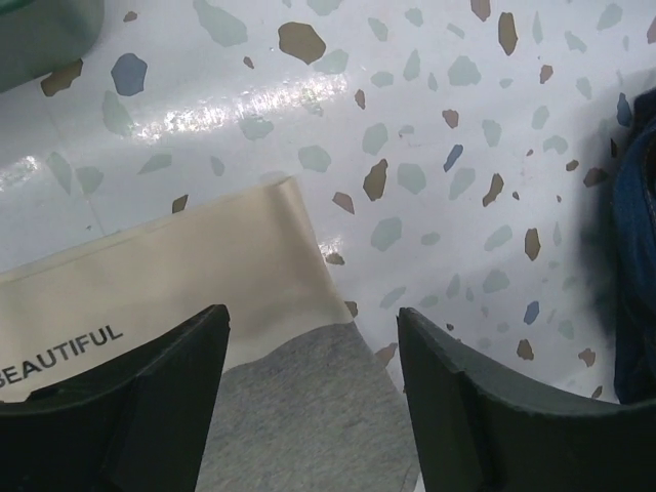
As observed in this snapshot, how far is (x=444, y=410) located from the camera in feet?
0.30

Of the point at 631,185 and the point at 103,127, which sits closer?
the point at 103,127

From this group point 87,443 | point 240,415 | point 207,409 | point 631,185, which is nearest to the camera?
point 87,443

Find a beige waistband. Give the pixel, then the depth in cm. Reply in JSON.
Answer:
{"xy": [164, 277], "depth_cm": 17.1}

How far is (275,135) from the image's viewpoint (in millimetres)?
176

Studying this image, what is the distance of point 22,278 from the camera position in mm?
153

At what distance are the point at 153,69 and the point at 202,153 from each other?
0.04 m

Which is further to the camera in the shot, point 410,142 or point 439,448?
point 410,142

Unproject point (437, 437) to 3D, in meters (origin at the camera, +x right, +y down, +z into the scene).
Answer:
(0.025, 0.046, 0.097)

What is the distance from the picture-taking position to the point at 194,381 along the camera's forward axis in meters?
0.11

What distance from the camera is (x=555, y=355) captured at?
271 mm

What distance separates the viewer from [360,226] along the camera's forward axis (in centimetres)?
19.9

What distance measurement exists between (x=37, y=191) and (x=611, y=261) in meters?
0.33

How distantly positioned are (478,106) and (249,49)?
120 millimetres

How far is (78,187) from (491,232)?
205mm

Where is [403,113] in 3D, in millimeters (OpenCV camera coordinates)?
(34, -67, 195)

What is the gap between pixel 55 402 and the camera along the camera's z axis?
6.4cm

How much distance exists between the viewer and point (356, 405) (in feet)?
0.72
